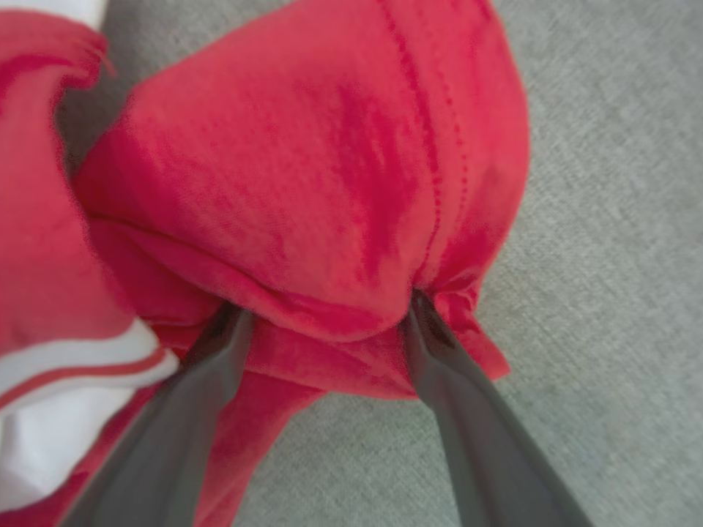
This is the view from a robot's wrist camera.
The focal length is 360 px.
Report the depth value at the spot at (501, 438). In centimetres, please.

Around 6.5 centimetres.

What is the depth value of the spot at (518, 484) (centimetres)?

5.9 centimetres, roughly.

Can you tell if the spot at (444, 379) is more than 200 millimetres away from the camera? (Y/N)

N

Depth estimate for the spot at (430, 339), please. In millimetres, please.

88 millimetres.

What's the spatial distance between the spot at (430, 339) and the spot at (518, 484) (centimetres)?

3.5 centimetres or so.

